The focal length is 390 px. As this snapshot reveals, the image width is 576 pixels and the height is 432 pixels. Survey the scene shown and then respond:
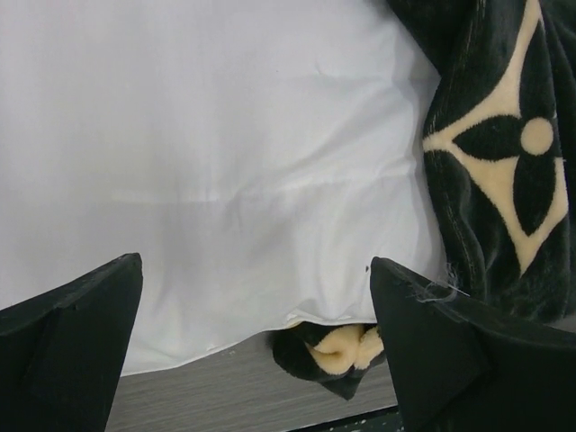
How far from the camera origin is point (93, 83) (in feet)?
0.72

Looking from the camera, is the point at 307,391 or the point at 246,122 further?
the point at 307,391

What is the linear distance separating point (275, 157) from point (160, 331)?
0.14 meters

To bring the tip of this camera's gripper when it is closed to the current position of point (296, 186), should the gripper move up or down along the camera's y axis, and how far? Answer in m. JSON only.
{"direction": "up", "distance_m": 0.038}

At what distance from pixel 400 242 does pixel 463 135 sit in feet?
0.27

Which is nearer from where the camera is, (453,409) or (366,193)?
(453,409)

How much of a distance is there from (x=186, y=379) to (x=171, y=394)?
1.8cm

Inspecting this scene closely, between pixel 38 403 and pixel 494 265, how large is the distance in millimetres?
284

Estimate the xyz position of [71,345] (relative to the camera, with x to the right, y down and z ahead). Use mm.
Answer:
(-52, 31, 90)

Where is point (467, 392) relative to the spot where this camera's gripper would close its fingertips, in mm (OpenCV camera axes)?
(50, 18, -67)

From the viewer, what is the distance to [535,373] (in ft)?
0.20

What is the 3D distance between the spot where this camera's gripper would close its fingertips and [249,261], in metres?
0.10

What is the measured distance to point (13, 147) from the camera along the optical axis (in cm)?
21.0

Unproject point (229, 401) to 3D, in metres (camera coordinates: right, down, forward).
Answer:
(-0.052, 0.165, 0.340)

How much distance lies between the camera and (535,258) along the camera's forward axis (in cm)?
28.6

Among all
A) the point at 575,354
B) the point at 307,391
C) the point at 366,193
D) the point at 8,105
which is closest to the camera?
the point at 575,354

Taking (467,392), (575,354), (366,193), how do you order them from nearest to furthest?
(575,354) → (467,392) → (366,193)

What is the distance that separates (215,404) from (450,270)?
0.742 ft

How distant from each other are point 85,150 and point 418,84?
223 millimetres

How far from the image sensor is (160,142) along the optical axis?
23.3 cm

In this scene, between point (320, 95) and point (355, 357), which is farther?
point (355, 357)

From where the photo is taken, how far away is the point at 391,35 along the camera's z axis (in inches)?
10.69

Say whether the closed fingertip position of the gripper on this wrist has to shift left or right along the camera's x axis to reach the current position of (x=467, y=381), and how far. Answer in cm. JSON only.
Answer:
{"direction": "right", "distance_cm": 4.9}

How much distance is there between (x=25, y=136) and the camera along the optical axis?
21.1 cm

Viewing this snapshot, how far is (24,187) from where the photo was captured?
214 mm

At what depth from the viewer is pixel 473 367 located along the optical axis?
0.08 metres

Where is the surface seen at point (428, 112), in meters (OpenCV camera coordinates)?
(0.095, -0.071, 0.271)
